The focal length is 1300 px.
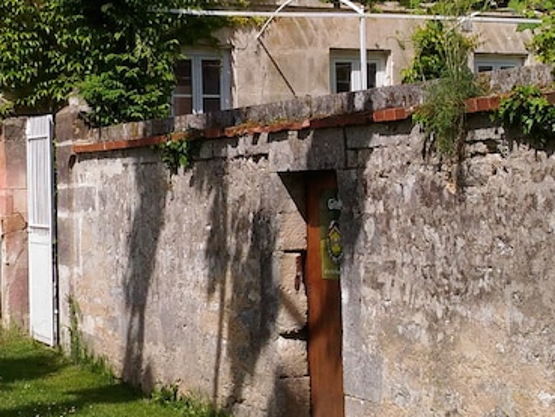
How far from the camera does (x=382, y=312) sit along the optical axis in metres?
7.65

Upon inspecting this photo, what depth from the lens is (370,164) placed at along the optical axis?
765cm

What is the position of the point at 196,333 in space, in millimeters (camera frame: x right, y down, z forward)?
(-621, 953, 10084)

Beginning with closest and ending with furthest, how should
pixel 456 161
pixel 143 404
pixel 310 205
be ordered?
pixel 456 161
pixel 310 205
pixel 143 404

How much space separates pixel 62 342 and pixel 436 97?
22.7ft

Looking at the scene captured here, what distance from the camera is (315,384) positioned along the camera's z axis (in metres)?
8.69

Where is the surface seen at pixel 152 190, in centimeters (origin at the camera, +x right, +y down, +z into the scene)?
(-102, -15, 1067)

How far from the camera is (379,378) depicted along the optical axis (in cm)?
771

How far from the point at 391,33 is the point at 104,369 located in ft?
19.1

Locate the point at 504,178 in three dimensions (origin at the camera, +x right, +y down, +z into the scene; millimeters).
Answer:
(1132, -151, 6466)

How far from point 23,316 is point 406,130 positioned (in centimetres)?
758

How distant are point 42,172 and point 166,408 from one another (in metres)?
3.76

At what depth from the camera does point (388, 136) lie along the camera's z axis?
745 centimetres

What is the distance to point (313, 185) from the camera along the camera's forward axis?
8556 millimetres

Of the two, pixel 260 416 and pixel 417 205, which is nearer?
pixel 417 205

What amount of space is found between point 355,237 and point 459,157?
124 cm

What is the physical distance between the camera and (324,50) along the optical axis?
600 inches

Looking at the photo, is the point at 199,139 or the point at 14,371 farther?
the point at 14,371

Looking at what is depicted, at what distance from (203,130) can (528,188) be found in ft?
12.7

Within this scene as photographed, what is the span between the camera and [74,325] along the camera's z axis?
12.5 metres

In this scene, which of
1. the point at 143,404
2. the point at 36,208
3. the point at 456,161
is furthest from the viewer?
the point at 36,208

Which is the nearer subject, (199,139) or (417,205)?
(417,205)

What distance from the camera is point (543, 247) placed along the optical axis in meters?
6.22
